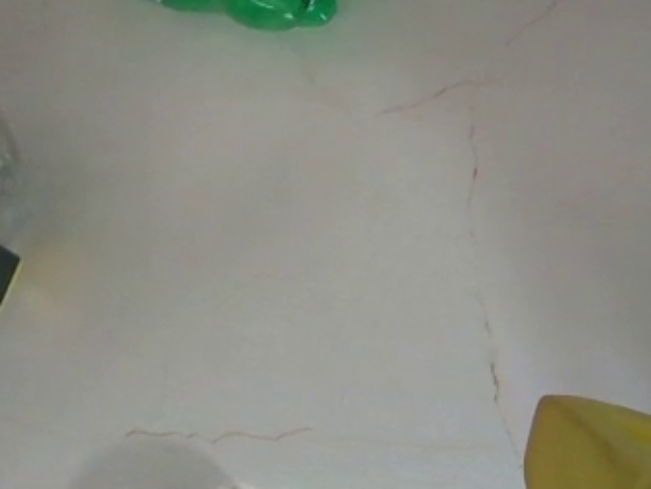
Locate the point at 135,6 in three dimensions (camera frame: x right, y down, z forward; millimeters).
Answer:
(-95, -119, 368)

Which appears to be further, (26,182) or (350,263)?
(26,182)

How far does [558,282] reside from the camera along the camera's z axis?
0.290m

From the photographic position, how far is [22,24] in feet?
1.313

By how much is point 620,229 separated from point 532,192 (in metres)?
0.031

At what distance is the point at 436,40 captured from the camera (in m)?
0.308

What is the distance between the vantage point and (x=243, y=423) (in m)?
0.338

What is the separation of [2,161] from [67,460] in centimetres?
16.2

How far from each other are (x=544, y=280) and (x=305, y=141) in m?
0.109

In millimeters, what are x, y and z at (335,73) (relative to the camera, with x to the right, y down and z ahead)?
(4, -73, 325)

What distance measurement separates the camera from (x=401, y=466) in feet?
1.018

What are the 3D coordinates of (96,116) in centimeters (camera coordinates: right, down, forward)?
(-11.6, -6.5, 37.6)

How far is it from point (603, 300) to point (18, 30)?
32.1cm

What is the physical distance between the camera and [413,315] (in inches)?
12.21

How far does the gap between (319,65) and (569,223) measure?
4.66 inches

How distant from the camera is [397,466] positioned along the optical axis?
311mm

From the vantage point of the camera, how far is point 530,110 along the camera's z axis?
0.294 meters

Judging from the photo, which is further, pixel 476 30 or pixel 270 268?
pixel 270 268

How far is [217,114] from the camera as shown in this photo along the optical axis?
0.348 metres

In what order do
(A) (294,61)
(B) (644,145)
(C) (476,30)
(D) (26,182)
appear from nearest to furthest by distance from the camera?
1. (B) (644,145)
2. (C) (476,30)
3. (A) (294,61)
4. (D) (26,182)

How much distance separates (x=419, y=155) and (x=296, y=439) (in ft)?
0.414

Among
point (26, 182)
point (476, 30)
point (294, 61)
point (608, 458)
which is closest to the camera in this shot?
point (608, 458)
